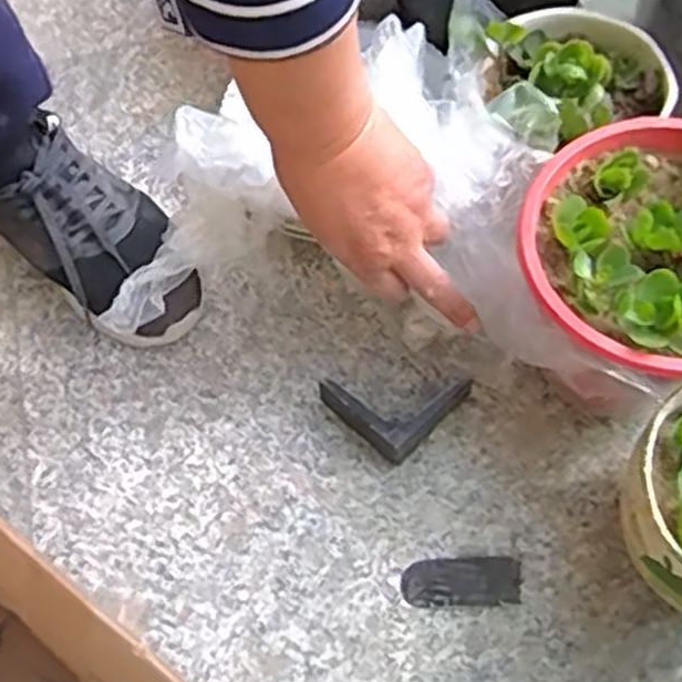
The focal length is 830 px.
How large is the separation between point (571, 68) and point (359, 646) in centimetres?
39.2

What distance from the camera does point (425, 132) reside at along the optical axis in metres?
0.540

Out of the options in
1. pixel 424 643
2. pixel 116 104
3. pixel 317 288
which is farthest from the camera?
pixel 116 104

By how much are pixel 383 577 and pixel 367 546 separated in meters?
0.024

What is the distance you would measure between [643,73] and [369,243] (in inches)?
9.53

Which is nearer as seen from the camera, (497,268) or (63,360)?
(497,268)

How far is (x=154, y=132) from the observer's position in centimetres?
73.4

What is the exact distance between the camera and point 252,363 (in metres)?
0.626

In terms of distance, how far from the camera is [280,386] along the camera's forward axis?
0.616 m

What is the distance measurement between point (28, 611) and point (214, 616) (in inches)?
6.58

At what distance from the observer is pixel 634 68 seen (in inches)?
22.37

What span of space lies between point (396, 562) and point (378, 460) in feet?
0.242

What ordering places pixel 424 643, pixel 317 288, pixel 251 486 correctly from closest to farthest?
pixel 424 643
pixel 251 486
pixel 317 288

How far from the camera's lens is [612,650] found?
51.9 centimetres

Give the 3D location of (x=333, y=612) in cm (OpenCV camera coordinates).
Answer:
(-0.5, 17.8, 54.1)

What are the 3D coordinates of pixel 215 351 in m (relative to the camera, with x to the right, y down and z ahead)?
(-0.095, 0.008, 0.632)

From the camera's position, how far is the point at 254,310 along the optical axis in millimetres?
645

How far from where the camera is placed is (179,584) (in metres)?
0.555

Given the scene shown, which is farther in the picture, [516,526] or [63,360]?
[63,360]

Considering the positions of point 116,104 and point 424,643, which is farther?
point 116,104

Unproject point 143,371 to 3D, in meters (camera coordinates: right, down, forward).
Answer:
(-0.148, 0.023, 0.628)

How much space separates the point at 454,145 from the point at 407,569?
0.279 meters

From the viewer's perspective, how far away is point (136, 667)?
0.351m
